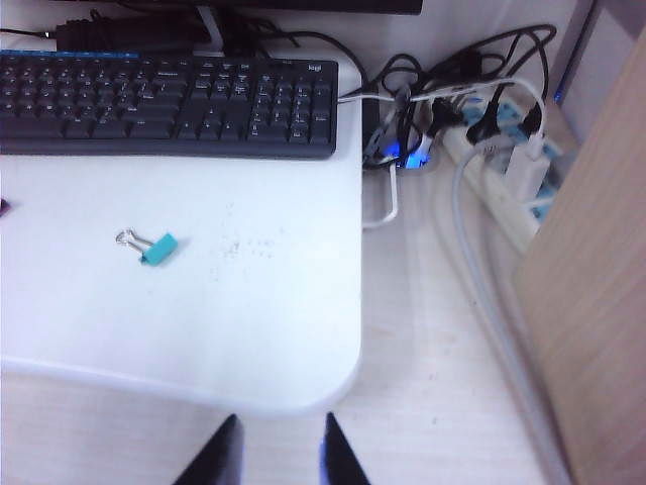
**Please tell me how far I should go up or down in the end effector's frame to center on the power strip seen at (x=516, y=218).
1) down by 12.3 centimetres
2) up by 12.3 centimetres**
1)

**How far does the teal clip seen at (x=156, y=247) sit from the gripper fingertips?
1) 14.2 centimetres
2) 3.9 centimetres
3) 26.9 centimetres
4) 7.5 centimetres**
3)

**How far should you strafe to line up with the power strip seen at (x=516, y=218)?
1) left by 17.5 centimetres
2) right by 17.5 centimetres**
2)

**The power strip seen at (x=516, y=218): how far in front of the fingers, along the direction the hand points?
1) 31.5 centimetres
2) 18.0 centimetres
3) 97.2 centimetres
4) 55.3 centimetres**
1)

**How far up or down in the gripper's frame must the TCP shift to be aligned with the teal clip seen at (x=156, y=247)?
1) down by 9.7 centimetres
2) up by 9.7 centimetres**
1)

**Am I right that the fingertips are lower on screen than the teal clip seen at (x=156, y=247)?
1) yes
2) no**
1)

